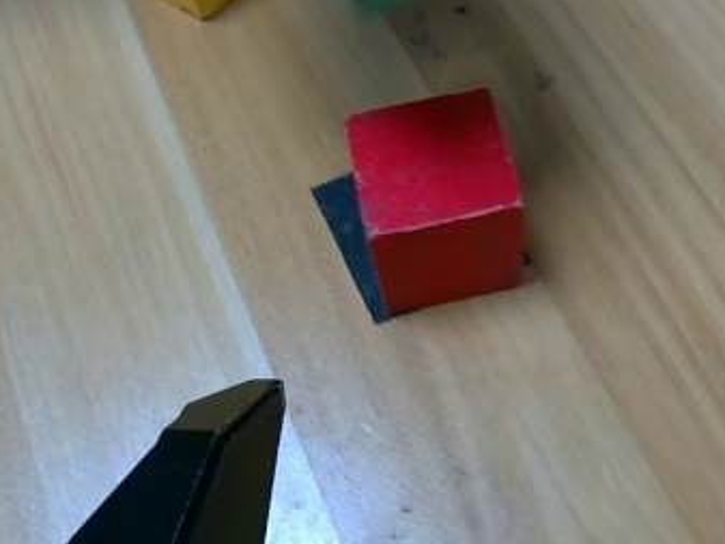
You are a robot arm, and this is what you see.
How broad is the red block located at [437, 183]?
0.041 m wide.
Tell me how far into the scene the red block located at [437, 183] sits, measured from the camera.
The red block located at [437, 183] sits about 0.215 m away.
